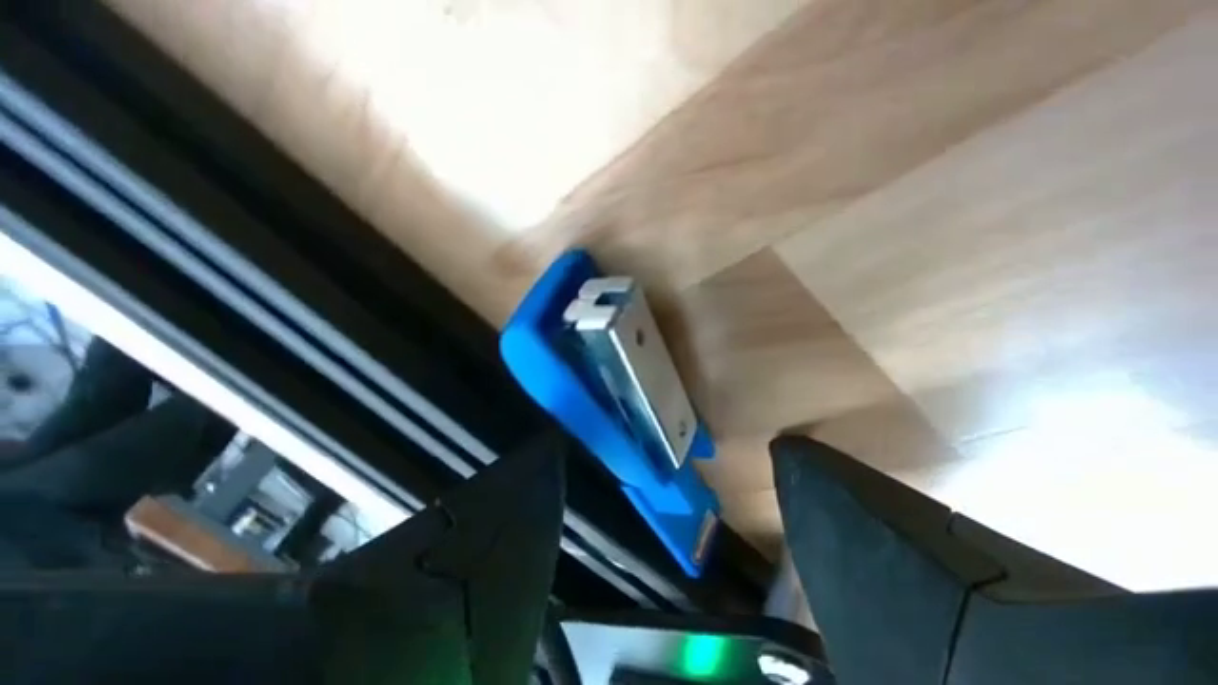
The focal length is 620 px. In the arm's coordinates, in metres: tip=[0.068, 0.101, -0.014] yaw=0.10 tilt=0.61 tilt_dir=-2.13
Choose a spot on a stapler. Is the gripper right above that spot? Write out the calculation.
Stapler: at (621, 389)
Where the gripper would land: (671, 456)
Offset right in the image ≈ -0.008 m
Offset up in the image ≈ 0.022 m
Image right, in the arm's axes = (cos(yaw), sin(yaw)) = (cos(0.10), sin(0.10)) = (0.995, 0.100)
Image up, in the arm's axes = (-sin(yaw), cos(yaw)) = (-0.100, 0.995)
Move = offset right × image right + offset up × image up = -0.008 × (0.995, 0.100) + 0.022 × (-0.100, 0.995) = (-0.010, 0.021) m
Goal = tip + move = (0.068, 0.101) + (-0.010, 0.021) = (0.058, 0.122) m
Distance to move = √((-0.010)² + 0.021²) = 0.023 m
Lined up (within 0.02 m)? 0.023 ≥ 0.02, so no
